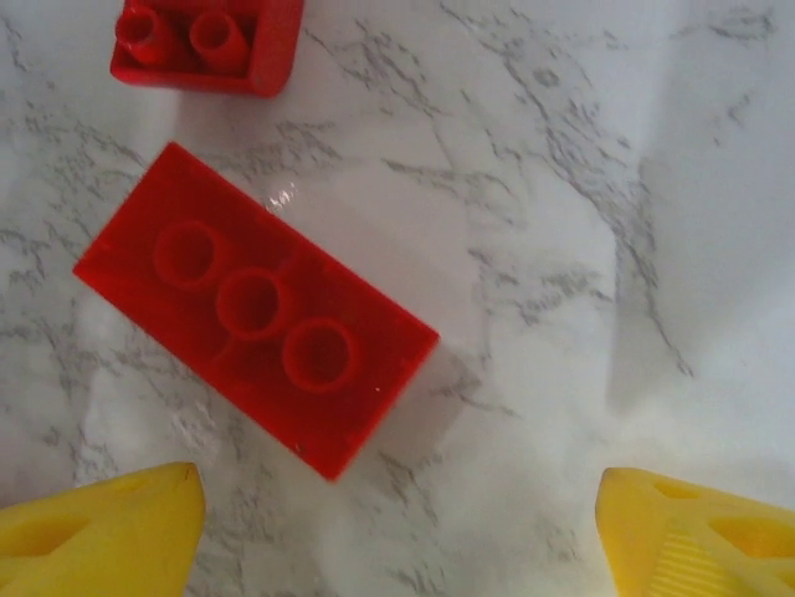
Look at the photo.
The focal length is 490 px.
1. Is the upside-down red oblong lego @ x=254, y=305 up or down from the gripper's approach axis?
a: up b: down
a
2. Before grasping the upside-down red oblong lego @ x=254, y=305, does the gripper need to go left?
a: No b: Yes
b
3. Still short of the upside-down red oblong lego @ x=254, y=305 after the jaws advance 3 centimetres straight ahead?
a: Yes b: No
b
